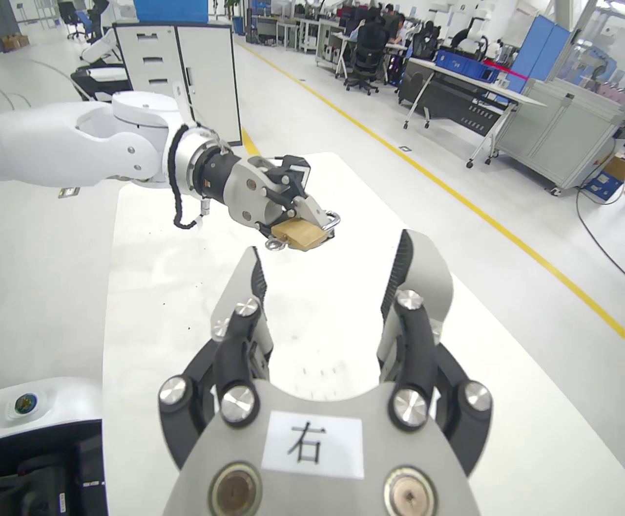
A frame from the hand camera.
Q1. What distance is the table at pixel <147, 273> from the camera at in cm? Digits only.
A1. 40.9

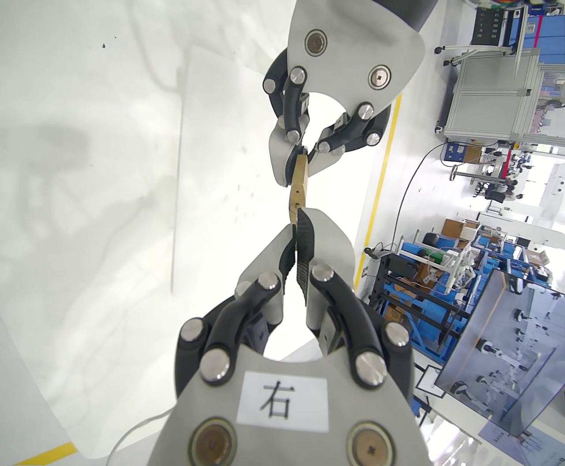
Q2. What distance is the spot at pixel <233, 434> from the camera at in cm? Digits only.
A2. 4.4

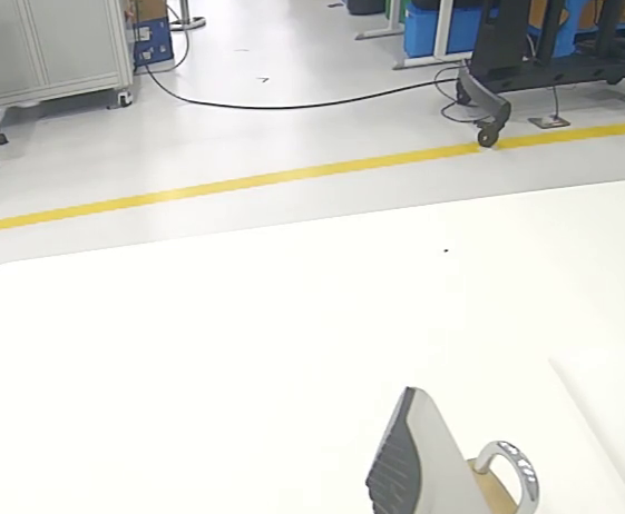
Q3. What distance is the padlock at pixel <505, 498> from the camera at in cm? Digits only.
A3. 29.0

